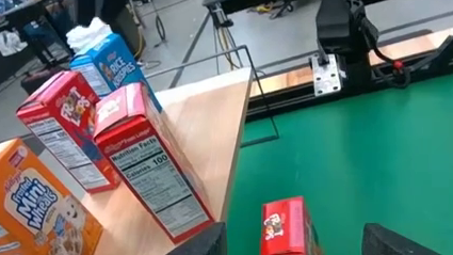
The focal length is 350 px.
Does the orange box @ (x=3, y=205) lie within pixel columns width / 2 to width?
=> No
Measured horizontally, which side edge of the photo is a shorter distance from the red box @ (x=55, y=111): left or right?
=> Left
